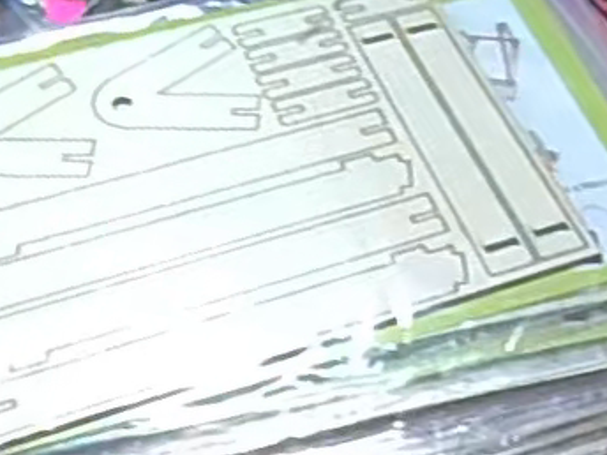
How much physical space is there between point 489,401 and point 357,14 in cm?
14.2

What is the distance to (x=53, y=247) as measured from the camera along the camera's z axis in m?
0.301

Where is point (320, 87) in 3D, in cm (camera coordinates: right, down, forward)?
(0.5, -4.6, 33.8)

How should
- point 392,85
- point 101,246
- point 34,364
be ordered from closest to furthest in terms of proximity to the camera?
point 34,364 → point 101,246 → point 392,85

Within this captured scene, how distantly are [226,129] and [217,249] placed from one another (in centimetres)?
4.5

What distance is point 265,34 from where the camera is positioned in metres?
0.351

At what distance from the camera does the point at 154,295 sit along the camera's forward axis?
0.967ft

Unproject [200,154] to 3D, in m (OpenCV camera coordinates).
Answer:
(-0.032, -0.023, 0.322)

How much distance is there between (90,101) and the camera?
33.2cm

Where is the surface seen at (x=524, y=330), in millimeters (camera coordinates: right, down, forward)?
(62, 29, 294)

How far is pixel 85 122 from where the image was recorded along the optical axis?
1.073ft

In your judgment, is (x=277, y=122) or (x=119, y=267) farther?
(x=277, y=122)

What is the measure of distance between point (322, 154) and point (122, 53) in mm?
78

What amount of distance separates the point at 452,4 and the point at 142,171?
5.03 inches

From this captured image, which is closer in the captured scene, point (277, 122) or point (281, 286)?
point (281, 286)

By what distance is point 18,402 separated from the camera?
0.889ft

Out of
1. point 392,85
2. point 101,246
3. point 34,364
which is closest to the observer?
point 34,364

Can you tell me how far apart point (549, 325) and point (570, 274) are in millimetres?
17

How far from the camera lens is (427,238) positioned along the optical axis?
0.306 meters

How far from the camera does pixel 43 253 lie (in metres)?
0.300

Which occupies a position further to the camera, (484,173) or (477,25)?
(477,25)

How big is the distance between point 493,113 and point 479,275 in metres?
0.065

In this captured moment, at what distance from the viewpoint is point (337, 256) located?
0.302 metres
